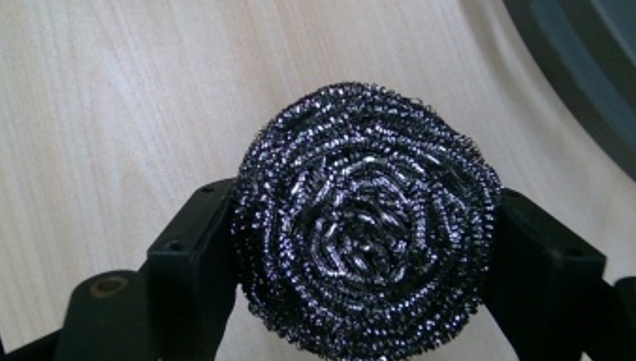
| the steel scourer at pixel column 367, row 224 camera depth | 0.07 m. |
| the spot at column 243, row 219 camera depth | 0.08 m. |
| the spot at column 40, row 183 camera depth | 0.16 m. |
| the spot at column 508, row 158 camera depth | 0.16 m. |
| the spot at column 394, row 271 camera depth | 0.07 m. |
| the spot at column 19, row 156 camera depth | 0.16 m. |
| farther from viewpoint the spot at column 168, row 269 vs the spot at column 238, row 356 | The spot at column 238, row 356. |
| 3D distance between the steel scourer at pixel column 367, row 224 and the spot at column 19, row 156 | 0.16 m. |
